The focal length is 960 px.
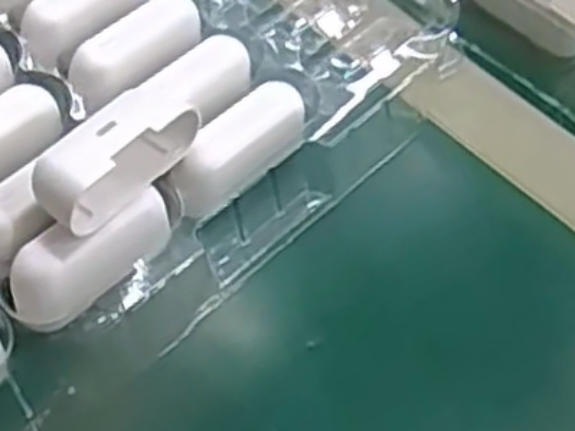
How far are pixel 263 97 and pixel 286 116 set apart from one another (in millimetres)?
12

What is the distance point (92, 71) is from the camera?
36.9 cm

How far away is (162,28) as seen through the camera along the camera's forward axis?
1.258 ft

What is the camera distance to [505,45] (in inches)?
17.60

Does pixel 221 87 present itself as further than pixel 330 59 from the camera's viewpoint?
No

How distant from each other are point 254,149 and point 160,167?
3.8 centimetres

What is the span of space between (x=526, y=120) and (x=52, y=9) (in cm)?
20.7

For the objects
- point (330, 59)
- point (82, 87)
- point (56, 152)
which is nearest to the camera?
point (56, 152)

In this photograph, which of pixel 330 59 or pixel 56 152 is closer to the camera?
pixel 56 152

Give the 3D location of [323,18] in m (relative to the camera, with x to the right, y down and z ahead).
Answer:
(0.016, -0.089, 0.431)

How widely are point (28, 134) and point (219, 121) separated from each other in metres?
0.07

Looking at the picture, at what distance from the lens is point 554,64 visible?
44.3 cm

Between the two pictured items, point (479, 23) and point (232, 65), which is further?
point (479, 23)

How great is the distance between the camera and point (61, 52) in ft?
1.23

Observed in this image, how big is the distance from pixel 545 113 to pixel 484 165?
1.56 inches

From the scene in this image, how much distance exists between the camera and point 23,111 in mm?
352

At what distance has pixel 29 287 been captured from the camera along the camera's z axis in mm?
323

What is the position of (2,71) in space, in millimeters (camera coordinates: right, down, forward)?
(-111, -56, 365)

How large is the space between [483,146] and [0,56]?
203mm

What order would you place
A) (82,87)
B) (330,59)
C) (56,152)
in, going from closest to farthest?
(56,152), (82,87), (330,59)

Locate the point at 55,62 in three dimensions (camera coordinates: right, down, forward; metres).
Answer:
(-0.092, -0.061, 0.373)

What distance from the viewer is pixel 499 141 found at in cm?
41.5

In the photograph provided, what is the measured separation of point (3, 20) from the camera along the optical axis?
385 mm
